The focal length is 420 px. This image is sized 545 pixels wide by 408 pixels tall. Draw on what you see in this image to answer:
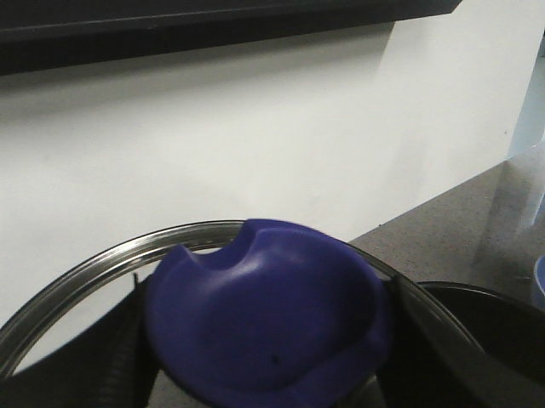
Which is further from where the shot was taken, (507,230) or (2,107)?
(507,230)

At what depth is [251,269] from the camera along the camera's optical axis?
11.7 cm

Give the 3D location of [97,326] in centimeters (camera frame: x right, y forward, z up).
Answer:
(-3.0, 7.3, -2.4)

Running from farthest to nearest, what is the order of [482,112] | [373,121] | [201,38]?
[482,112]
[373,121]
[201,38]

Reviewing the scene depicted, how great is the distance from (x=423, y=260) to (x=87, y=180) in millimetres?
415

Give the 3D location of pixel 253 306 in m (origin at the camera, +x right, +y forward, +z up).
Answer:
(-0.005, 0.111, -0.032)

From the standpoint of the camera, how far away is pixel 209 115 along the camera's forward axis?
361 millimetres

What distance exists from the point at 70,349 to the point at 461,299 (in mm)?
329

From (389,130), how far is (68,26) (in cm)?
40.9

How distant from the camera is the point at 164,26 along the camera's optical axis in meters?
0.24

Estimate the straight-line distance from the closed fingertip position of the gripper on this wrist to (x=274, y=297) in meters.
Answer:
0.005

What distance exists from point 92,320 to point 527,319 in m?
0.36

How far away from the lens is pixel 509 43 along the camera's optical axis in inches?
24.97

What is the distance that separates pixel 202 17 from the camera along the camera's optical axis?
0.26 meters

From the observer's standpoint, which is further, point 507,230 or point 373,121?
point 507,230

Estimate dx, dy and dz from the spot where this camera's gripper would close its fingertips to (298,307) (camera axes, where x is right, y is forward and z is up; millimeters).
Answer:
(7, -4, 1)

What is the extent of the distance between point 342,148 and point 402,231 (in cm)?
18.1

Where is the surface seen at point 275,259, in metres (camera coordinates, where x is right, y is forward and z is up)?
(0.001, 0.120, -0.021)

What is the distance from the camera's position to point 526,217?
62.7 cm

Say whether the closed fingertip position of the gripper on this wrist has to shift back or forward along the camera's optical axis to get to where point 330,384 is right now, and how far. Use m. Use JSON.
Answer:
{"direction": "back", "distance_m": 0.025}

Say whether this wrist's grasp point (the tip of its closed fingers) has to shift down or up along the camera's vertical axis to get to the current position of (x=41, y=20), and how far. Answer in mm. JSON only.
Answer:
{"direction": "up", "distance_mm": 113}

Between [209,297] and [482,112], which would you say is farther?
[482,112]

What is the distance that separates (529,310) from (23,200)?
389mm

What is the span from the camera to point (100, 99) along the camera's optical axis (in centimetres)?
30.0

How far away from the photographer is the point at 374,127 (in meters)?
0.51

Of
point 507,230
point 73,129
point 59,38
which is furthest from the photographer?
point 507,230

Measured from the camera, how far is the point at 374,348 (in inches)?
3.89
